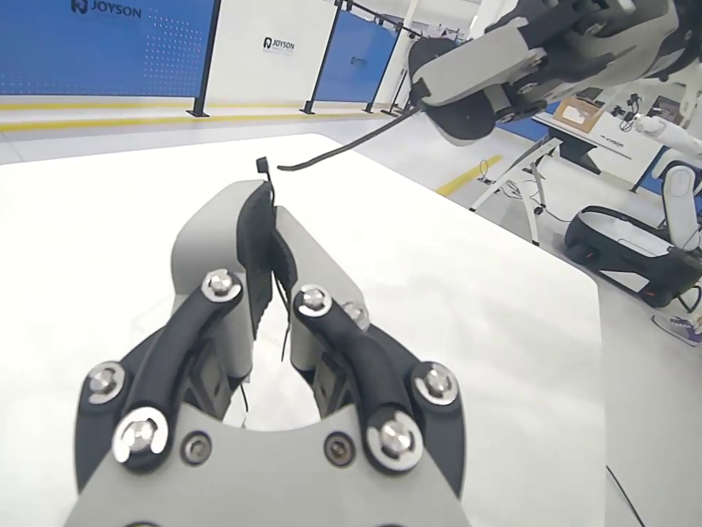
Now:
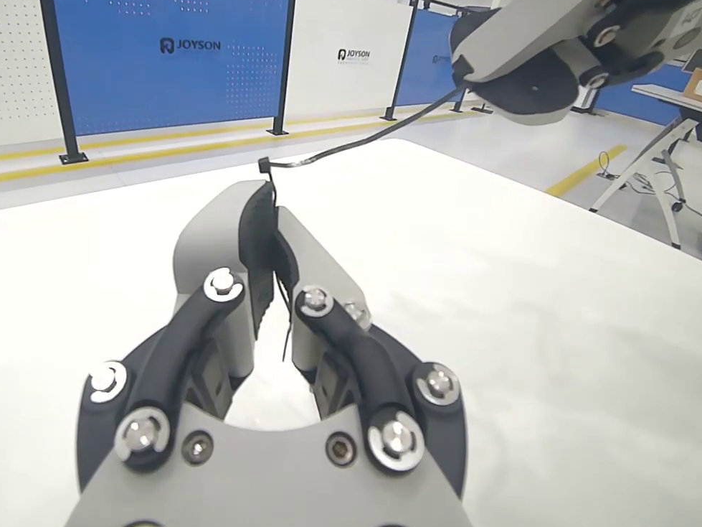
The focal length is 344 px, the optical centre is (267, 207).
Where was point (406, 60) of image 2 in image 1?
[326, 58]
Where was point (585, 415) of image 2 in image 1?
[465, 386]
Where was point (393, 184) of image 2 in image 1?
[311, 178]
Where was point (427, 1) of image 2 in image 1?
[349, 3]
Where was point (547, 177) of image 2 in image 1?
[437, 179]
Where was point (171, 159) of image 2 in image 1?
[79, 131]
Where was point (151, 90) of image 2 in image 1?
[59, 52]
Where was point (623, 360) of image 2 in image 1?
[495, 340]
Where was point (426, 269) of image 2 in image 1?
[338, 259]
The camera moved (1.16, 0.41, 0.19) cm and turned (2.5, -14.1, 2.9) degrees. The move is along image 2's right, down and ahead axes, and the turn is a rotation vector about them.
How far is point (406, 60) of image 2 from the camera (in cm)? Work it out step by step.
Same point in image 1: (326, 58)
Lens distortion: small
Corrected for the turn = (326, 58) rotated by (-2.5, 14.1, -2.9) degrees = (409, 60)
Shift in x = 409 − 406 = 3 px, too small to triangulate
Depth ≈ 319.2 cm
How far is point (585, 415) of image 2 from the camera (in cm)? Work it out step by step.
Same point in image 1: (465, 386)
Lens distortion: too large to triangulate
Depth ≈ 21.9 cm
